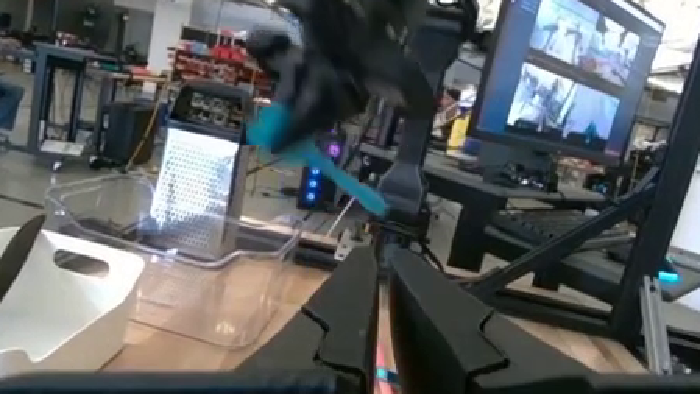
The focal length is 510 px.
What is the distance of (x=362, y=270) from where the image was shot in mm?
94

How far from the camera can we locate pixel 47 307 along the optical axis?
0.435 m

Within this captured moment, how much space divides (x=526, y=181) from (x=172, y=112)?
0.749 m

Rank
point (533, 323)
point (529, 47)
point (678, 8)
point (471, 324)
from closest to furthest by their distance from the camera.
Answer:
1. point (471, 324)
2. point (533, 323)
3. point (529, 47)
4. point (678, 8)

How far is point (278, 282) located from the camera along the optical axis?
0.525 m

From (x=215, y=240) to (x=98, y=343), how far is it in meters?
0.233

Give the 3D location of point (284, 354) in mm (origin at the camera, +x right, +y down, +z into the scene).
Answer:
(-8, 19, 63)

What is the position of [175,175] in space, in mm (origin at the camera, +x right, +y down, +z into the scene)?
(-230, -29, 656)

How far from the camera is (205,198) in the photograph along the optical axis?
26.11 inches

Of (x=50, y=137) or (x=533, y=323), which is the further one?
(x=50, y=137)

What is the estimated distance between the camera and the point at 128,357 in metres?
0.366

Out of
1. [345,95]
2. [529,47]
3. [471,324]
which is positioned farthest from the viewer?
[529,47]

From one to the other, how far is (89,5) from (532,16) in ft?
14.530

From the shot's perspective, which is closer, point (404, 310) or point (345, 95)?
point (404, 310)

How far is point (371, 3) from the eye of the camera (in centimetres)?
37.3

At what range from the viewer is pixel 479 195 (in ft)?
2.994

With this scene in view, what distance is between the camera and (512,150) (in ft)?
3.415

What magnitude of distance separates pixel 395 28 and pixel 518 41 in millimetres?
625

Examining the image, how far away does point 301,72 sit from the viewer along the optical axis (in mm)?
386

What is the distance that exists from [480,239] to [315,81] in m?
0.603

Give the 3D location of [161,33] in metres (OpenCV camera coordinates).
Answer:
(-1.702, -1.476, 4.449)

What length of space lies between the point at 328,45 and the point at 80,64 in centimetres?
383.9

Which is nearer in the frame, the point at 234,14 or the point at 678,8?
the point at 678,8
